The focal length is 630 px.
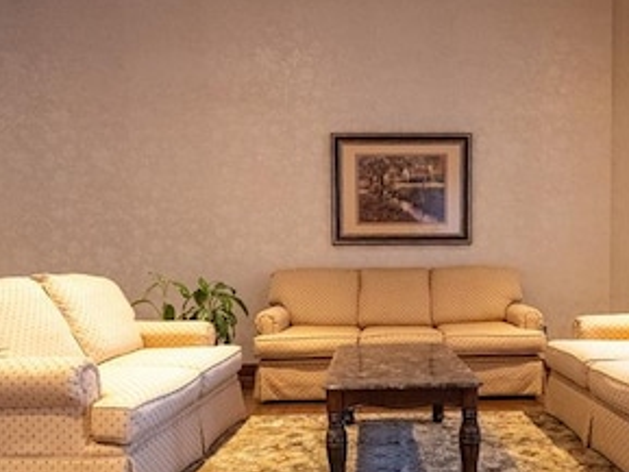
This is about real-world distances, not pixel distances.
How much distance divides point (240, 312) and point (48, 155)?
2154 millimetres

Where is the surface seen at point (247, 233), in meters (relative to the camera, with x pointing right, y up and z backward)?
(-0.56, 0.00, -5.79)

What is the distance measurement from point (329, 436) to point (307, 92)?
12.2ft

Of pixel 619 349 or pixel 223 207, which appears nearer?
pixel 619 349

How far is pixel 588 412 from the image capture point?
3.17 meters

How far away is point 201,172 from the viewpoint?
5854 millimetres

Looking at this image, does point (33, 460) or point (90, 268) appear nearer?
point (33, 460)

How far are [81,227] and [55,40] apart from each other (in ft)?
5.33

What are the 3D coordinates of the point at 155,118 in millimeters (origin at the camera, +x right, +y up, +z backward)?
(-1347, 1002, -5918)

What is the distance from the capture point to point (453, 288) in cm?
527

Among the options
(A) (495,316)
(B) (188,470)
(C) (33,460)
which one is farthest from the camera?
(A) (495,316)

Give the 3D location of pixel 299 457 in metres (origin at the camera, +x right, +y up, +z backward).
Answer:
(-0.07, -1.21, -3.35)

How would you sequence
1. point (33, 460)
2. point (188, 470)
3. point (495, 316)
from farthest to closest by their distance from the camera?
point (495, 316) > point (188, 470) > point (33, 460)

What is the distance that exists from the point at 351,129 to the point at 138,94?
6.20 ft

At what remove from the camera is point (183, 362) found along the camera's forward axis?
11.8 ft

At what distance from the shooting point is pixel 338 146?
5.69 meters

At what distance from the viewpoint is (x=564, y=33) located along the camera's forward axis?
18.1 ft

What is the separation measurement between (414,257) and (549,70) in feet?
6.71

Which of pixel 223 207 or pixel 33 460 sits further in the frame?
pixel 223 207

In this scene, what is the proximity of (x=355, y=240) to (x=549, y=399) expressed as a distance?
234cm

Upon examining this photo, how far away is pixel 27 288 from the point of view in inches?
133

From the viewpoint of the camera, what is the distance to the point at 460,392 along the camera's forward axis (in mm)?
2670

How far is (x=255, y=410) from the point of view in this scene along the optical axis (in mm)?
4552
